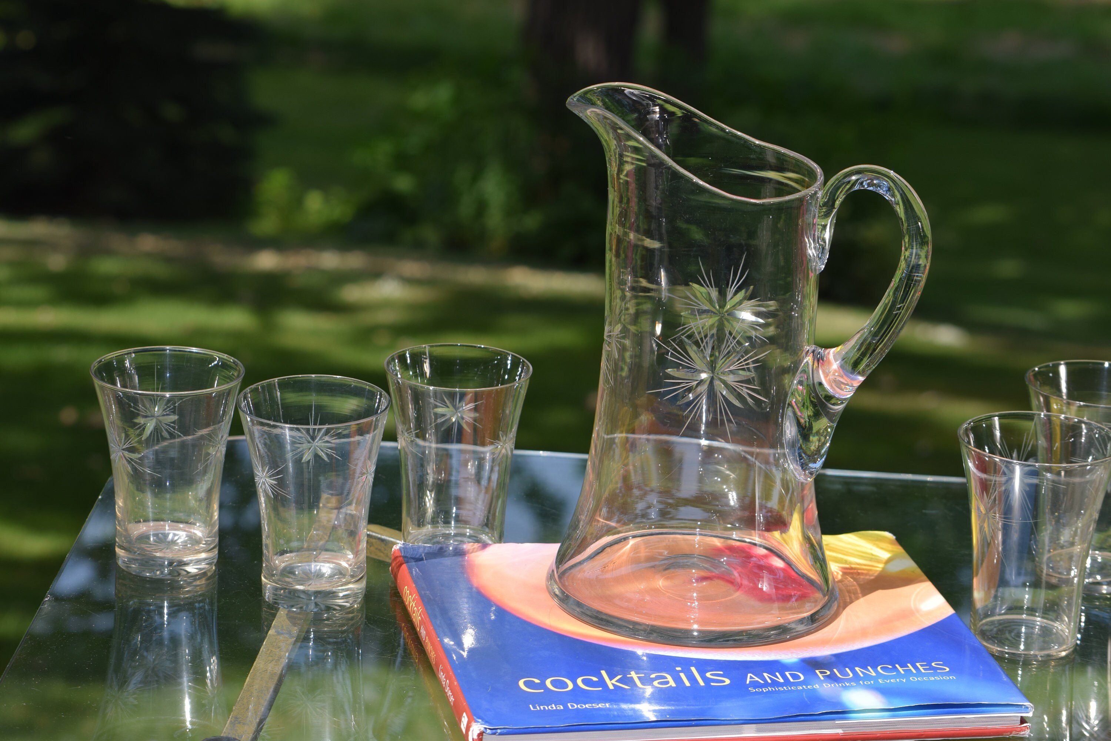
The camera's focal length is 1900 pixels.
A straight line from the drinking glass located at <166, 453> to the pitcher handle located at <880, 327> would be 31.4 cm long.
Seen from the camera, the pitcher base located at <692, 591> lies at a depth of 80.5 cm.
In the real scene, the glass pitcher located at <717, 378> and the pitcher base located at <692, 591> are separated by 9.2 cm, point to point.
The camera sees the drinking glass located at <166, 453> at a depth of 83.3 cm.
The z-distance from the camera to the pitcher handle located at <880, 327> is 76.9 cm.
